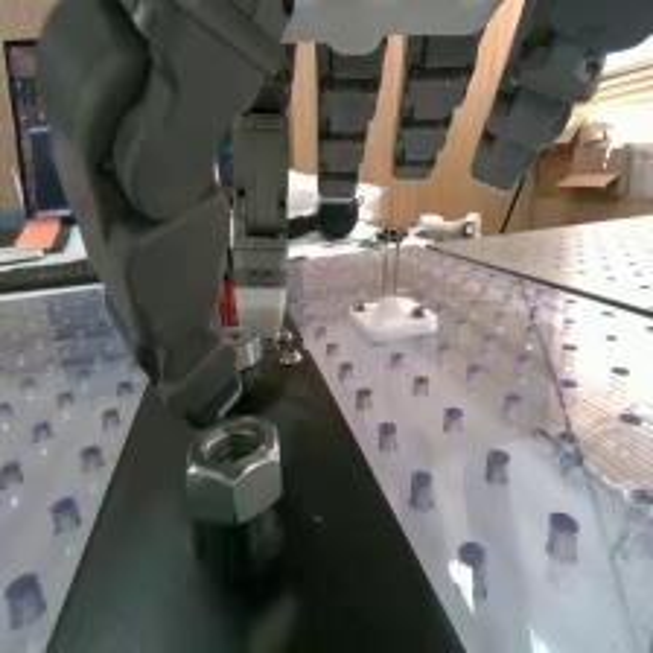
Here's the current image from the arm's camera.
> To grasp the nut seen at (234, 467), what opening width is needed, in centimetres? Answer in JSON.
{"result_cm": 1.8}
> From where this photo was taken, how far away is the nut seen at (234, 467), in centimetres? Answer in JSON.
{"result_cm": 7.7}
